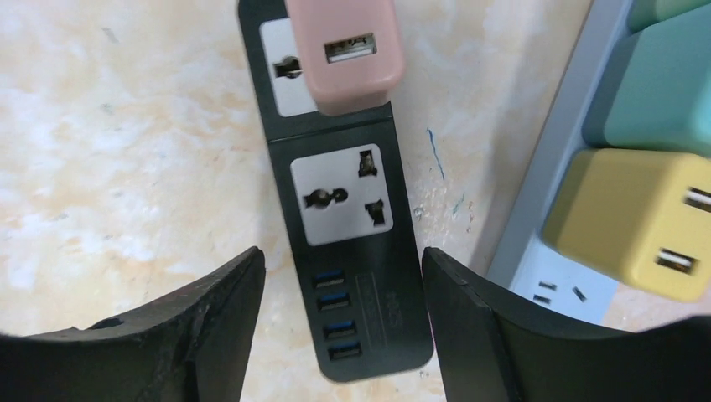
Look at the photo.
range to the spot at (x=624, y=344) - 4 cm
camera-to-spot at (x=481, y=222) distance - 17 cm
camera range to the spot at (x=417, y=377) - 18 cm
